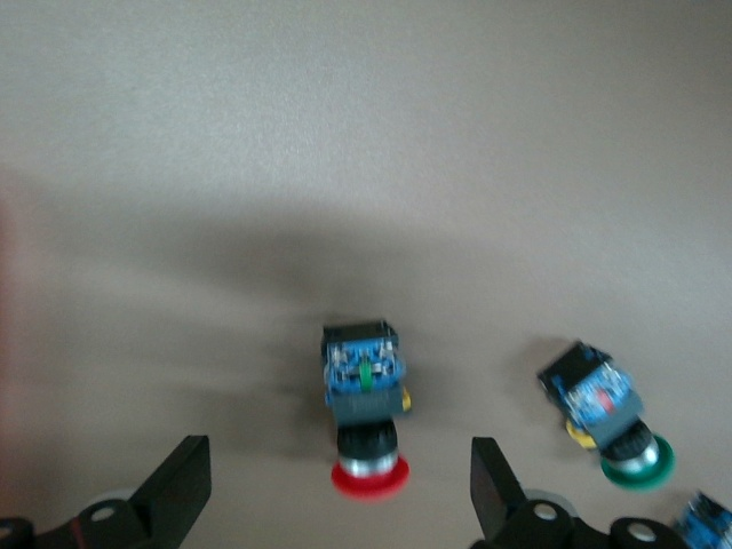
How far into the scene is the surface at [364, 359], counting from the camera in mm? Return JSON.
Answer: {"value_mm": 197}
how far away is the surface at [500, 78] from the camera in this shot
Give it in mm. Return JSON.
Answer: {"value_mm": 210}
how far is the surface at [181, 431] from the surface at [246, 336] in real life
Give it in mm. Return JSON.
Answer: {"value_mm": 58}
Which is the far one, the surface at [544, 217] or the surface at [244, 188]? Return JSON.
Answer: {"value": "surface at [544, 217]"}
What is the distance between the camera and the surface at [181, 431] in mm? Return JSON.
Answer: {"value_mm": 215}
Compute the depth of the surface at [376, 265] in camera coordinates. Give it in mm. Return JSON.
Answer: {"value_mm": 217}
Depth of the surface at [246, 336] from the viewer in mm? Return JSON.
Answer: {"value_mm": 212}
